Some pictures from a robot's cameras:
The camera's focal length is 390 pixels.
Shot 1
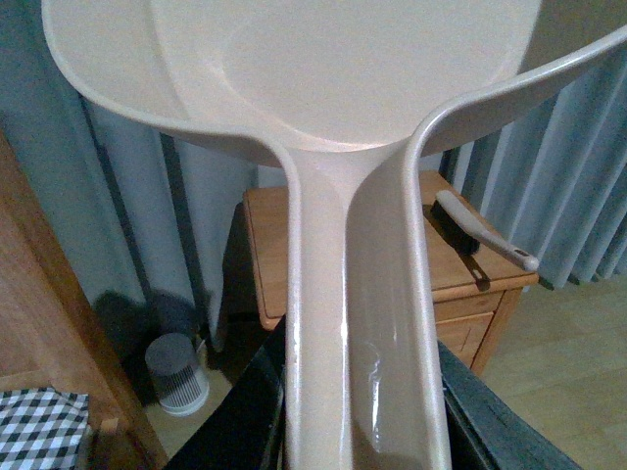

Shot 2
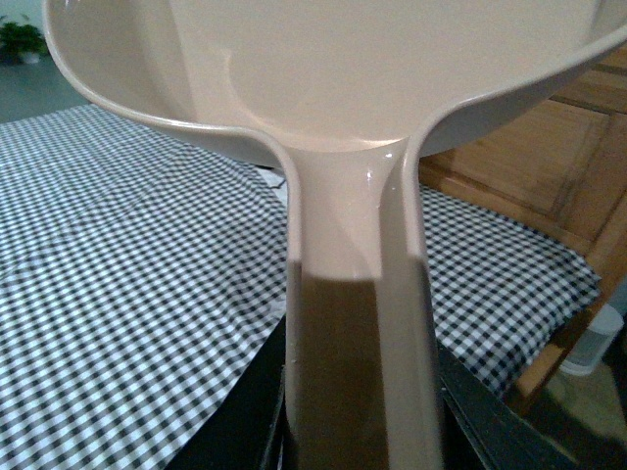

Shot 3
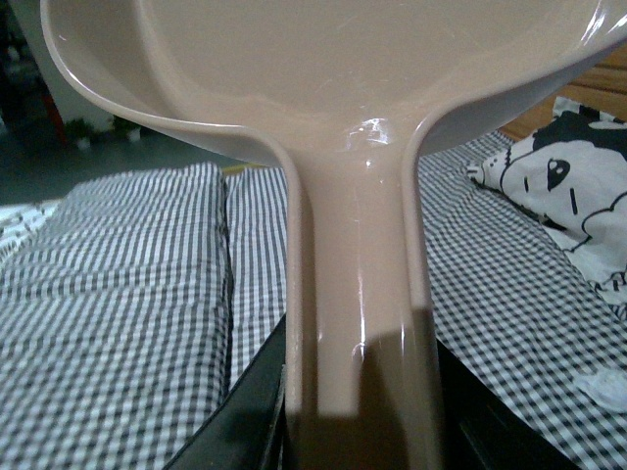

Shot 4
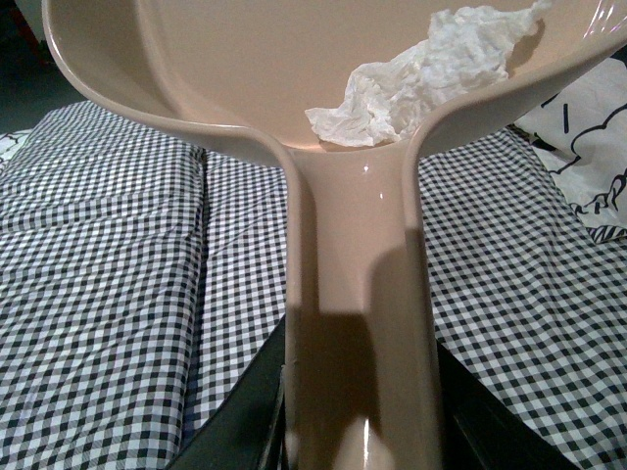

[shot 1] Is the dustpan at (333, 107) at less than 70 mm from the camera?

No

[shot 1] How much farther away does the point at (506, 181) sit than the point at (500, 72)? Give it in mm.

861 mm

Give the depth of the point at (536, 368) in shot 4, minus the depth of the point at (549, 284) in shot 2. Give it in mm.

-86 mm

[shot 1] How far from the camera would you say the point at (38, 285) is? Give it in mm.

408 mm

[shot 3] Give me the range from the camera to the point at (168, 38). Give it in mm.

181 mm

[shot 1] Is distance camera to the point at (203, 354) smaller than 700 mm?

No

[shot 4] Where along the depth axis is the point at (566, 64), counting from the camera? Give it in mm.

84 mm

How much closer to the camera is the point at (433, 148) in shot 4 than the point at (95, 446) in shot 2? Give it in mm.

308 mm

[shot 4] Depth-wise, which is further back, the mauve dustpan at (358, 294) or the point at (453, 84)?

The point at (453, 84)

